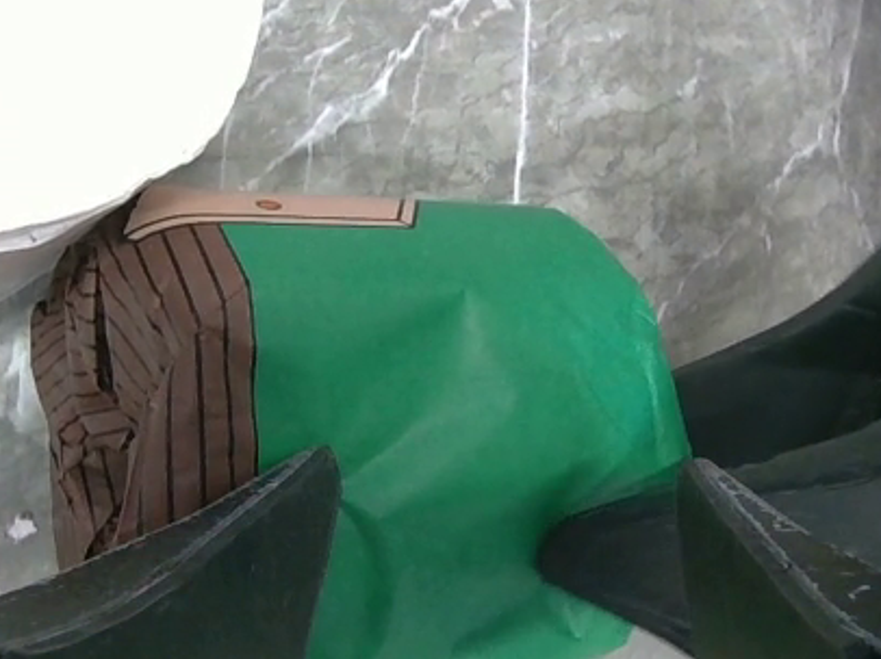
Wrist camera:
Taken left-right from the claw, the white roll at x=50, y=5 is located 64 millimeters to the left.
The white roll at x=50, y=5 lies ahead of the gripper tips, along the gripper axis, by 36 millimeters.
